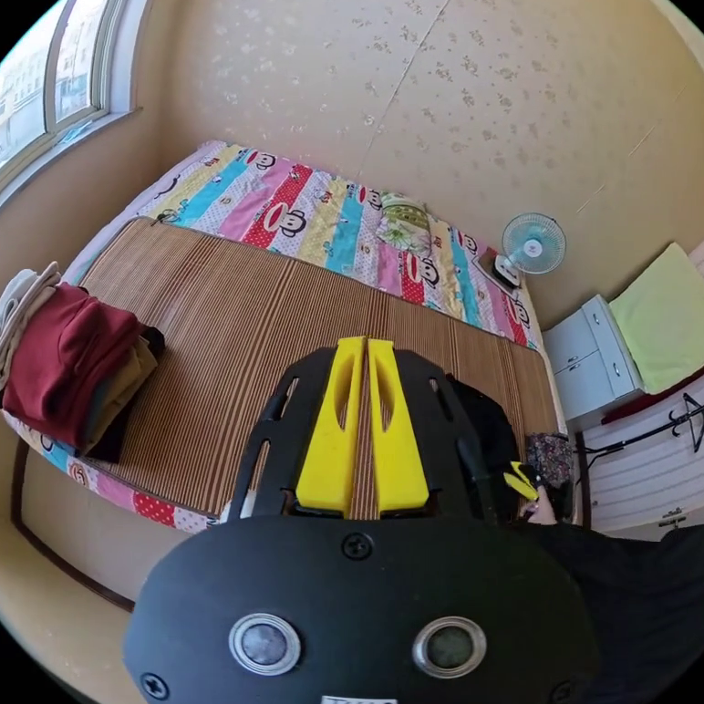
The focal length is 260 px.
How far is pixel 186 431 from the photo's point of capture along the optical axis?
1.890ft

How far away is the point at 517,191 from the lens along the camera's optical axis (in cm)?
122.2

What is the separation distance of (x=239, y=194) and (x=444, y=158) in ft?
3.787

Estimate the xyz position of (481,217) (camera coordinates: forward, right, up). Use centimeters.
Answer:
(144.1, 86.4, 90.8)

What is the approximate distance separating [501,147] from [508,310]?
0.995m

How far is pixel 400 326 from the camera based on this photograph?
38.86 inches

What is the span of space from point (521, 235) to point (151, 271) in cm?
183.5

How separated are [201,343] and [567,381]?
2.686 metres

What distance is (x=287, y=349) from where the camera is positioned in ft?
2.577

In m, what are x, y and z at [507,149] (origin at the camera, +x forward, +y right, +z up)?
(1.023, 0.883, 1.184)

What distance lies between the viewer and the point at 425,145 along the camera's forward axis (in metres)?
1.135

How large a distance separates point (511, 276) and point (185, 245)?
1838mm

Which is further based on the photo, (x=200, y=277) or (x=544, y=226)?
(x=544, y=226)

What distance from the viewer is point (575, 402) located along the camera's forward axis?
1.689 m

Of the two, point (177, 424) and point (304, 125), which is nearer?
point (177, 424)

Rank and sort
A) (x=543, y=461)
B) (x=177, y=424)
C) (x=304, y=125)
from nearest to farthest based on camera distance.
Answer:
(x=177, y=424)
(x=543, y=461)
(x=304, y=125)

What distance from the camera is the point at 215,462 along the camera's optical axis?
569 mm

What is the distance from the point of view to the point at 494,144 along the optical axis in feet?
3.365

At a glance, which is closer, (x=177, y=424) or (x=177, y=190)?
(x=177, y=424)

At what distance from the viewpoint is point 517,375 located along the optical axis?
1.087 m

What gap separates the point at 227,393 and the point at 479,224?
176.6 cm

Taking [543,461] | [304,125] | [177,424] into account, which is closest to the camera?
[177,424]

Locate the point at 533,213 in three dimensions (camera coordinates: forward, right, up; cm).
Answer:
(111.0, 103.8, 80.0)
